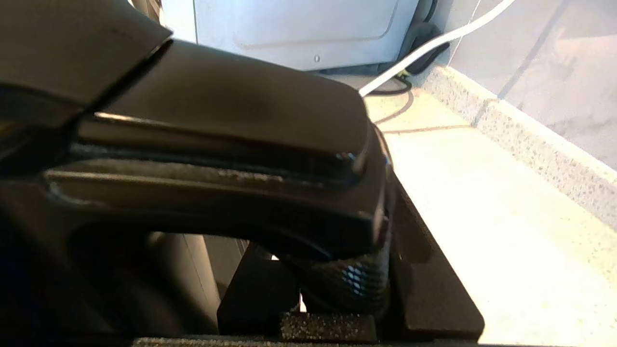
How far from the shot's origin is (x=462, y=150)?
0.391 metres

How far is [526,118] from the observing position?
1.269 feet

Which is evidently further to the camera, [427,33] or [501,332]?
[427,33]

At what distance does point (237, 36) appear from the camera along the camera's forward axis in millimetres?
343

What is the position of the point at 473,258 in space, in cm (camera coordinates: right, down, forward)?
(14.5, 7.3, 27.4)

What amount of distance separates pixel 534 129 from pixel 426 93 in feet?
0.519

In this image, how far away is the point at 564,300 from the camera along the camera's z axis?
26.0 cm

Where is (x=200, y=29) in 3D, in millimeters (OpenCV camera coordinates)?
(-112, -151, 317)

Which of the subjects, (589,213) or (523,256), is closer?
(523,256)

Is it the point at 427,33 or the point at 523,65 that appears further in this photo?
the point at 427,33

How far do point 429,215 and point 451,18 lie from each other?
31.0cm

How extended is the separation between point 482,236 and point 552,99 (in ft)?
0.662

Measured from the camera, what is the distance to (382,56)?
1.573 feet

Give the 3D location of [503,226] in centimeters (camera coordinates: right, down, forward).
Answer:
(19.5, 5.0, 30.9)

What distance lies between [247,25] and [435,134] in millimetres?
267

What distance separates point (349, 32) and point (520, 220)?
30.8 centimetres

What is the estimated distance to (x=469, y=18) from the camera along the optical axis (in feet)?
1.375

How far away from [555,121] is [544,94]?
34 millimetres

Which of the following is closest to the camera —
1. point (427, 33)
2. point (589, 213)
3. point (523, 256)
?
point (523, 256)

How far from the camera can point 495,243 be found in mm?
292

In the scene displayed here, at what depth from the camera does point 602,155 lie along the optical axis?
0.335 m

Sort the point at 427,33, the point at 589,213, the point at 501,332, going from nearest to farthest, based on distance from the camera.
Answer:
1. the point at 501,332
2. the point at 589,213
3. the point at 427,33

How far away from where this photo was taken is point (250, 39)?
13.95 inches
